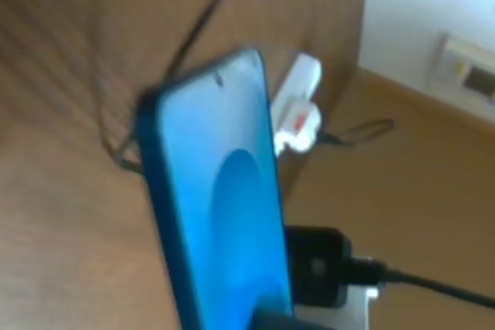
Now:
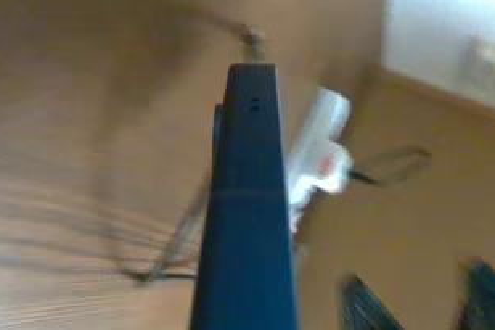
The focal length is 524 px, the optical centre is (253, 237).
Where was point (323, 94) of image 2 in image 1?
[303, 57]
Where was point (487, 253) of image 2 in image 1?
[447, 243]
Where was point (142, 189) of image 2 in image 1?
[129, 58]
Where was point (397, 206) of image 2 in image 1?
[365, 195]
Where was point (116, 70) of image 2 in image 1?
out of view
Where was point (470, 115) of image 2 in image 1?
[437, 115]
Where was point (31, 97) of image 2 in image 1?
out of view
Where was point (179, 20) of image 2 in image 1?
out of view
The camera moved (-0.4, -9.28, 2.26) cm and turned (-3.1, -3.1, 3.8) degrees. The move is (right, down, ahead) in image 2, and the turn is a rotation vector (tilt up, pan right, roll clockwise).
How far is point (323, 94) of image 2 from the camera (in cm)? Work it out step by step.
In image 1: (303, 57)
Lens distortion: small
With the camera's turn undone = (303, 57) rotated by (3.1, 3.1, -3.8) degrees = (320, 19)
Shift in y = 19 - 94 = -75 px
Pixels from centre = 19 - 237 = -218 px
Depth = (focal length * move down - pixels from centre * move ahead) / shift = (524 * (-9.28) - (-218) * 2.26) / (-75) = (-4862.72 - (-492.68)) / (-75) = -4370.04 / (-75) = 58.3 cm
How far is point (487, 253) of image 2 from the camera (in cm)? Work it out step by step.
In image 1: (447, 243)
Lens distortion: small
With the camera's turn undone = (447, 243) rotated by (3.1, 3.1, -3.8) degrees = (479, 200)
Shift in y = 200 - 253 = -53 px
Pixels from centre = 200 - 237 = -37 px
Depth = (focal length * move down - pixels from centre * move ahead) / shift = (524 * (-9.28) - (-37) * 2.26) / (-53) = (-4862.72 - (-83.62)) / (-53) = -4779.1 / (-53) = 90.2 cm
